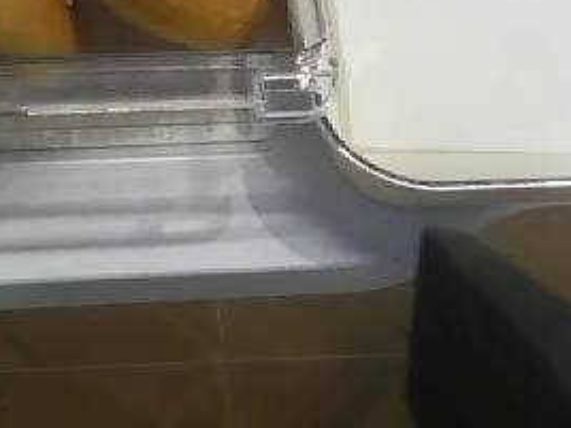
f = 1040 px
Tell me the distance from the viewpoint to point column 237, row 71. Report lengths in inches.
Close to 10.3in.
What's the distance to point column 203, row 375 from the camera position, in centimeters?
Approximately 109.1cm.
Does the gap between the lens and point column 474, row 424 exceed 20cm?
no
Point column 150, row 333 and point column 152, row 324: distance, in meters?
I'd say 0.010m.
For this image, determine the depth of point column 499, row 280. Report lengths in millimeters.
108mm, roughly.
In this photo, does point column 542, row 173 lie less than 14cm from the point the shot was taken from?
no
